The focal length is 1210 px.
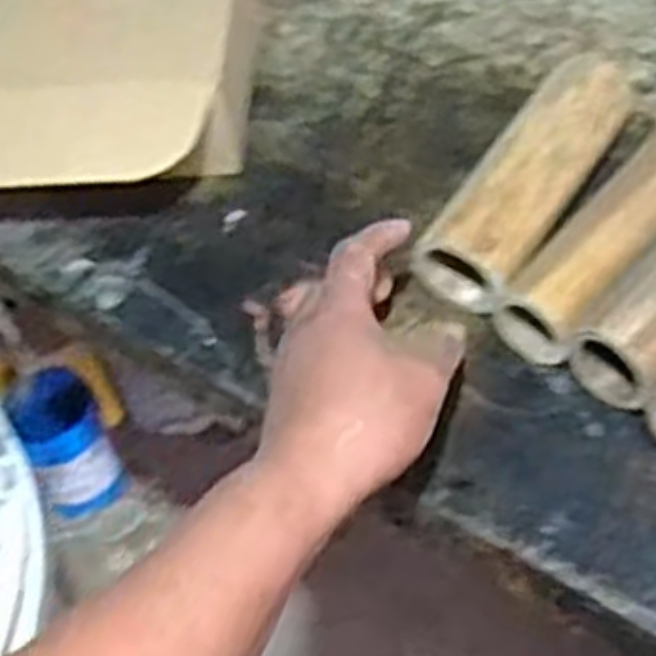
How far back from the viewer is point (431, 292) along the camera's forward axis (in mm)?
688

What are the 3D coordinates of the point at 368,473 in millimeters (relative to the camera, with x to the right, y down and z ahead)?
(18, 60, 517)

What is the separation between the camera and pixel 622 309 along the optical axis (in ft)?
1.981

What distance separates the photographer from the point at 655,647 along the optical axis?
1.810 ft

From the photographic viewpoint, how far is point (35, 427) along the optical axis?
123.9 centimetres

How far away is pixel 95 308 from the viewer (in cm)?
72.3

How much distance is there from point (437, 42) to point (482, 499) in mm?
367

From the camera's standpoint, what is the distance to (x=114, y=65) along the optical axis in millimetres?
746

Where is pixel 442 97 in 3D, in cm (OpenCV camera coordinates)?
(7.7, -15.5, 80.3)

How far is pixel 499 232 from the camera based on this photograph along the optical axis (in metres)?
0.650

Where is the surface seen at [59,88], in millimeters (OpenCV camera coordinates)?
(-159, -144, 737)

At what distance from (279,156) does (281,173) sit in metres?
0.014

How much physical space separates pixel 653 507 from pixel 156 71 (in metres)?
0.390

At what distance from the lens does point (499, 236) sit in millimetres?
649

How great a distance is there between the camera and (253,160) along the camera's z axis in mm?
778

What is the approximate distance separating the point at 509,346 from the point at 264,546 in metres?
0.221
